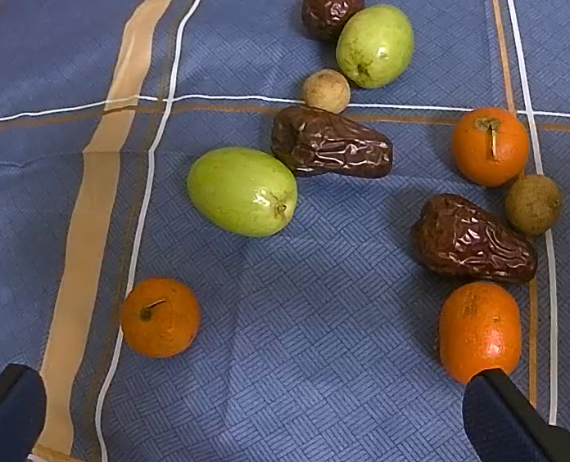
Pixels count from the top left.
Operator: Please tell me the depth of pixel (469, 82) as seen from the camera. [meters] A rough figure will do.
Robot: 0.24 m
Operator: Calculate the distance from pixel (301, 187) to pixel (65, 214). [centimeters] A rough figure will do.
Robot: 13 cm
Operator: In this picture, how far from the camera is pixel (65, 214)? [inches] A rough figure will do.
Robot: 10 in
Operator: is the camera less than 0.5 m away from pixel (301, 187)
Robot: yes
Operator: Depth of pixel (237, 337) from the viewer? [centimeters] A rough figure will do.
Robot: 22 cm
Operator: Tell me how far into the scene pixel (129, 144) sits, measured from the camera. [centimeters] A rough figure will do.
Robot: 27 cm
